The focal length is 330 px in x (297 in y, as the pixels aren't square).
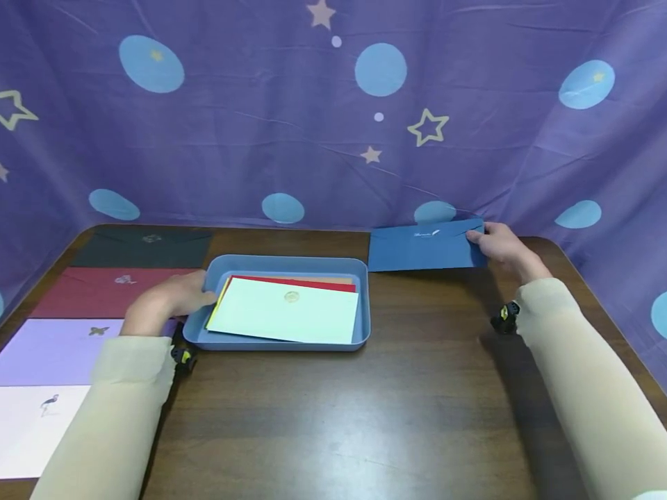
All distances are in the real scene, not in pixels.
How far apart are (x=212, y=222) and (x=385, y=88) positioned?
44.7 centimetres

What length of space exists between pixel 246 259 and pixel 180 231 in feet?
0.657

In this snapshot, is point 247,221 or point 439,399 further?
point 247,221

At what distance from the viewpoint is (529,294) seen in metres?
0.419

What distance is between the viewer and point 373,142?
546 millimetres

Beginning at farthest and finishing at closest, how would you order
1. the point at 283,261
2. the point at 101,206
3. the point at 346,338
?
the point at 101,206, the point at 283,261, the point at 346,338

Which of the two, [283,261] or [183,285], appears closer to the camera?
[183,285]

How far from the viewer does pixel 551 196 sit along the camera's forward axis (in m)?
0.623

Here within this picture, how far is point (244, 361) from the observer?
0.499 metres

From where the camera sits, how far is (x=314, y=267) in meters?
0.603

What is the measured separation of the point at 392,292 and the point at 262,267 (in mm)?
241

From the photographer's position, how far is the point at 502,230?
537mm

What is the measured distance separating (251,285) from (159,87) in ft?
1.121

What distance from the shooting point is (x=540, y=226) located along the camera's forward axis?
689 mm

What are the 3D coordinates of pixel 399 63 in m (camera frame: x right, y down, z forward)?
(0.091, -0.285, 0.449)

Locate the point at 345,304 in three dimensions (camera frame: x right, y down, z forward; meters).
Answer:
(0.021, 0.101, 0.559)

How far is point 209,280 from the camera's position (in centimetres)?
56.2

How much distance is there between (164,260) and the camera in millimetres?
651

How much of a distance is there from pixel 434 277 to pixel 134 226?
616mm

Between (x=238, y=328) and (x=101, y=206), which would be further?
(x=101, y=206)

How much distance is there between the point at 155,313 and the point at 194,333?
10.7cm

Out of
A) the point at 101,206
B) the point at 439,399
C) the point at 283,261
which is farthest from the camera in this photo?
the point at 101,206

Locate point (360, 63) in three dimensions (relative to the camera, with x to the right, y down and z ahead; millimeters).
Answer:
(38, -285, 454)
